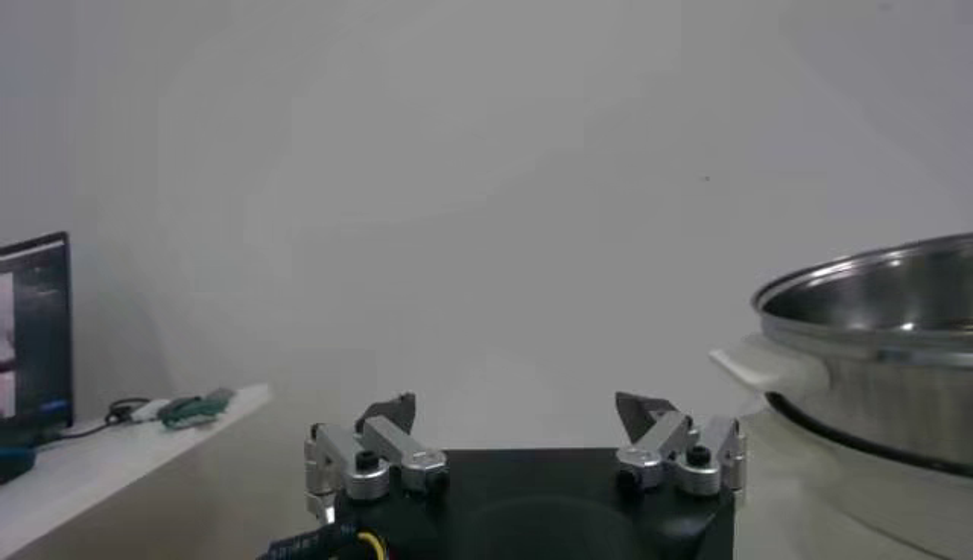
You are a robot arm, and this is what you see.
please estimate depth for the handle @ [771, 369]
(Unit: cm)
Around 31.5 cm.

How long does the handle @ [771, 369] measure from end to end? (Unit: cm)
Around 7.1 cm.

